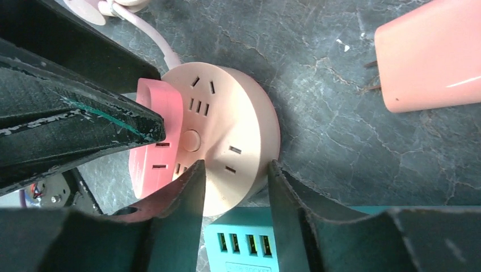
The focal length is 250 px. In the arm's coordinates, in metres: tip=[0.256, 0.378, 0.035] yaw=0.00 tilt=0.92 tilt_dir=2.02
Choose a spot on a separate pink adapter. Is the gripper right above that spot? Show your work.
Separate pink adapter: at (152, 158)
Where the gripper would land: (236, 164)
Gap right in the picture ~ -0.033 m
Gap up in the picture ~ 0.006 m
Picture right, in the arm's axes = (cos(yaw), sin(yaw)) = (cos(0.00), sin(0.00)) = (1.000, 0.000)
Picture up, in the arm's axes = (-sin(yaw), cos(yaw)) = (0.000, 1.000)
Move = gap right * picture right + gap up * picture up = -0.033 * (1.000, 0.000) + 0.006 * (0.000, 1.000) = (-0.033, 0.006) m
New position = tip + move = (0.256, 0.378) + (-0.033, 0.006) = (0.223, 0.384) m
Distance to move = sqrt((-0.033)**2 + 0.006**2) = 0.034 m
Lined up (within 0.02 m)? 0.034 >= 0.02, so no
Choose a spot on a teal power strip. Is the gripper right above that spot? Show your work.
Teal power strip: at (239, 233)
Where the gripper would land: (236, 164)
Gap right in the picture ~ 0.004 m
Gap up in the picture ~ -0.043 m
Picture right, in the arm's axes = (cos(yaw), sin(yaw)) = (cos(0.00), sin(0.00)) = (1.000, 0.000)
Picture up, in the arm's axes = (-sin(yaw), cos(yaw)) = (0.000, 1.000)
Move = gap right * picture right + gap up * picture up = 0.004 * (1.000, 0.000) + (-0.043) * (0.000, 1.000) = (0.004, -0.043) m
New position = tip + move = (0.256, 0.378) + (0.004, -0.043) = (0.260, 0.335) m
Distance to move = sqrt(0.004**2 + (-0.043)**2) = 0.043 m
Lined up (within 0.02 m)? 0.043 >= 0.02, so no
